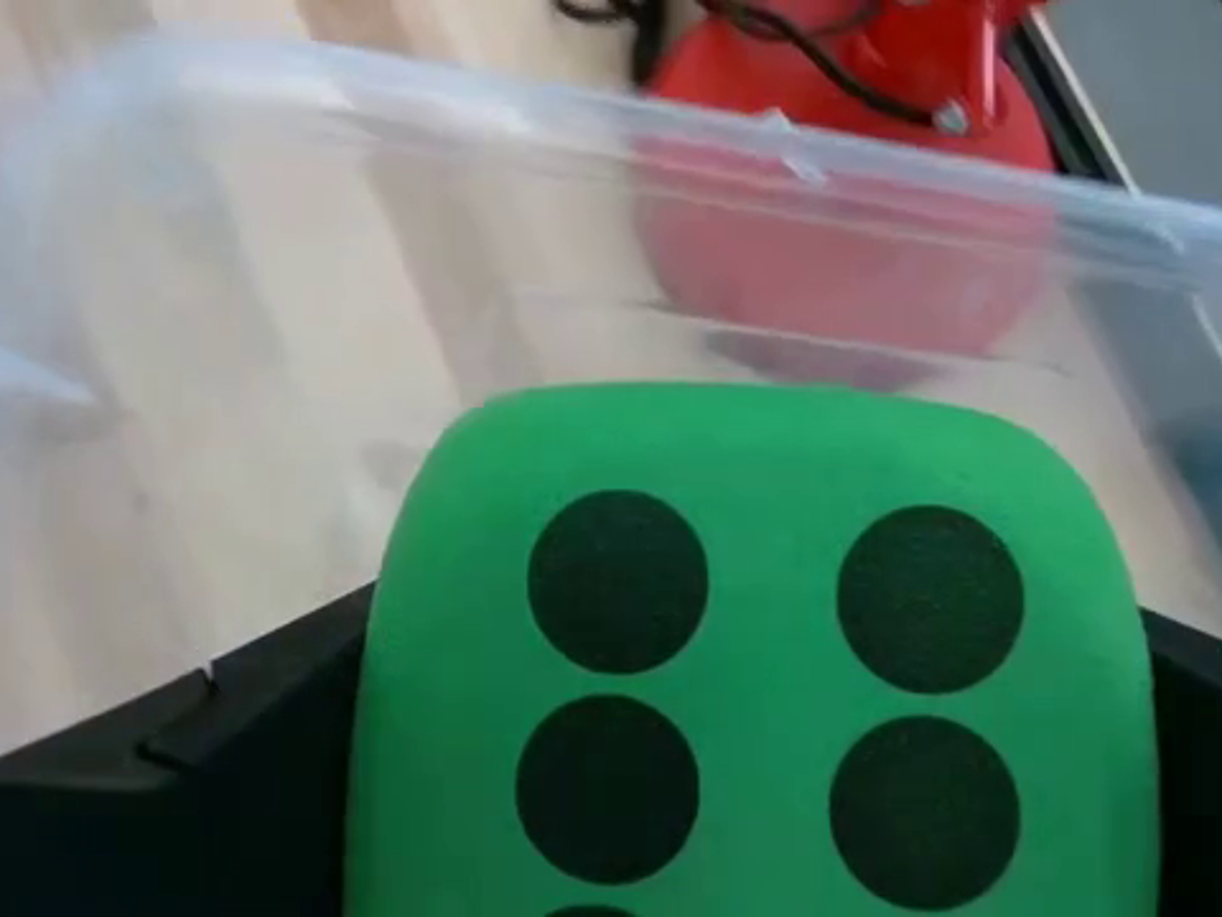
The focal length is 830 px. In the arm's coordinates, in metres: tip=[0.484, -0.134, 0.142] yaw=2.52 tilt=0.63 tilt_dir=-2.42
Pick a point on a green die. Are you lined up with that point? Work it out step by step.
Green die: at (757, 663)
Going straight down, the gripper lands at: (727, 602)
Gap right in the image ≈ -0.007 m, after correcting for the viewing angle (in raw pixels, the point is right of the landing spot)
Gap up in the image ≈ -0.009 m
Image right, in the arm's axes = (cos(yaw), sin(yaw)) = (cos(2.52), sin(2.52)) = (-0.813, 0.582)
Image up, in the arm's axes = (-sin(yaw), cos(yaw)) = (-0.582, -0.813)
Move = gap right × image right + gap up × image up = -0.007 × (-0.813, 0.582) + (-0.009) × (-0.582, -0.813) = (0.011, 0.003) m
Target = tip + move = (0.484, -0.134) + (0.011, 0.003) = (0.495, -0.131) m
Distance to move = √(0.011² + 0.003²) = 0.011 m
Lined up (within 0.02 m)? 0.011 < 0.02, so yes
